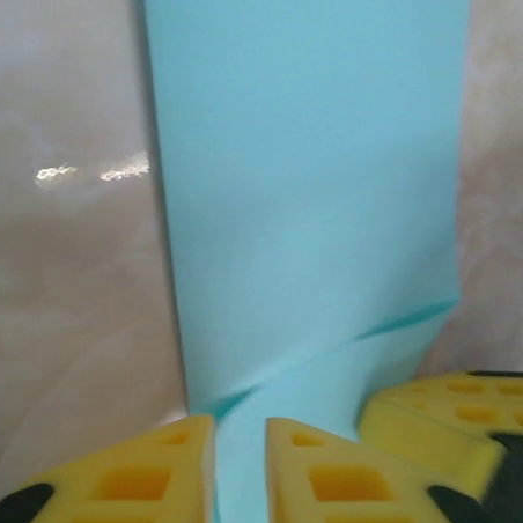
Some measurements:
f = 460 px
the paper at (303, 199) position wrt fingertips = 0.6 in to the right, 1.6 in up and 1.4 in forward
